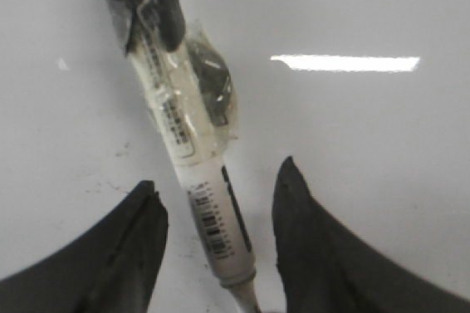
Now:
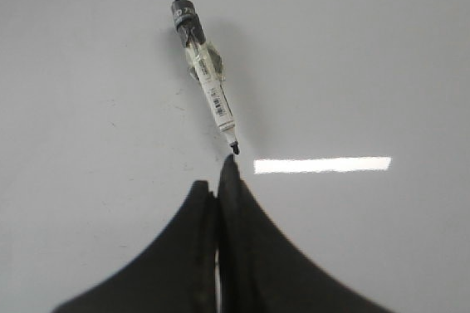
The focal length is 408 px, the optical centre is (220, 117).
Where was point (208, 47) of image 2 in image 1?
[195, 52]
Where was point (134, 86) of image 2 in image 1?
[12, 130]
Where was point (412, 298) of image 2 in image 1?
out of view
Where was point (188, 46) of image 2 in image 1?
[133, 51]
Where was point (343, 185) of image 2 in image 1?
out of view
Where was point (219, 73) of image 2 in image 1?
[223, 126]
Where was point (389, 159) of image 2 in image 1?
out of view
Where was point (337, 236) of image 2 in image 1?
out of view
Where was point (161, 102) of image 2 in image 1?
[78, 174]
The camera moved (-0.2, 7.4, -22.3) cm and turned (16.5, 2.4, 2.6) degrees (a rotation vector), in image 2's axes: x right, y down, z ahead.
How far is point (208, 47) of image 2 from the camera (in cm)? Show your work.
Match in image 1: (195, 52)
Lens distortion: small
With the camera's turn undone = (195, 52) rotated by (-16.5, -2.4, -2.6) degrees = (178, 172)
Parallax in y = 172 - 47 = 125 px
Pixels from centre = 172 - 117 = 55 px
Depth = (focal length × move down - pixels from centre × move ahead) / parallax = (408 × 7.4 - 55 × (-22.3)) / 125 = (3019.2 - (-1226.5)) / 125 = 4245.7 / 125 = 34.0 cm
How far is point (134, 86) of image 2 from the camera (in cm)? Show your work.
Match in image 1: (12, 130)
Lens distortion: small
With the camera's turn undone = (12, 130) rotated by (-16.5, -2.4, -2.6) degrees = (-19, 265)
Parallax in y = 265 - 86 = 179 px
Pixels from centre = 265 - 117 = 148 px
Depth = (focal length × move down - pixels from centre × move ahead) / parallax = (408 × 7.4 - 148 × (-22.3)) / 179 = (3019.2 - (-3300.4)) / 179 = 6319.6 / 179 = 35.3 cm
